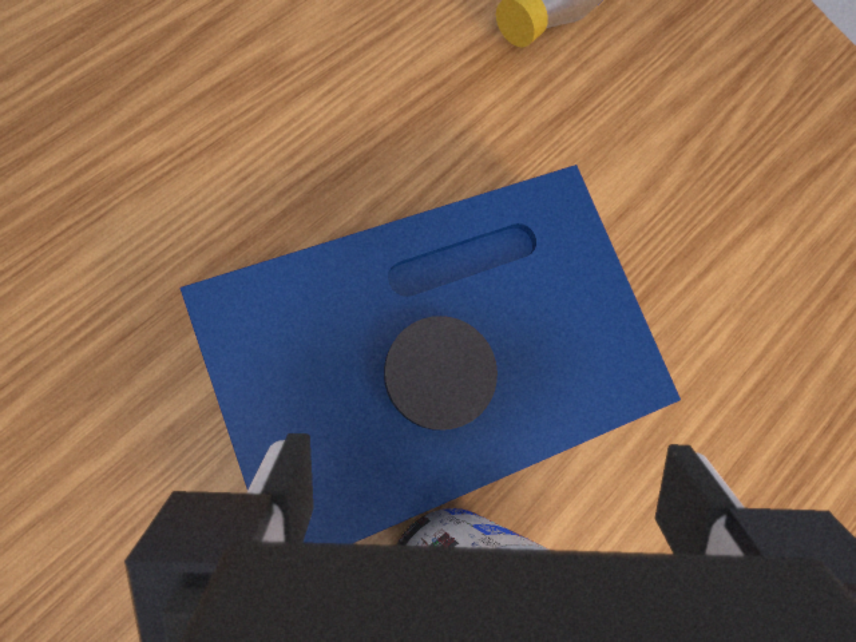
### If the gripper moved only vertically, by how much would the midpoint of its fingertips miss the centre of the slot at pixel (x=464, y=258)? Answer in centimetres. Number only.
10.1

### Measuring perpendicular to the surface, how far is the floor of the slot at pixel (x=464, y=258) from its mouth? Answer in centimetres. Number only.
0.7

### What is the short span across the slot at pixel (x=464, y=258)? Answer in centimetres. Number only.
1.8

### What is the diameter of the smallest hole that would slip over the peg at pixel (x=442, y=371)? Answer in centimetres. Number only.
5.3

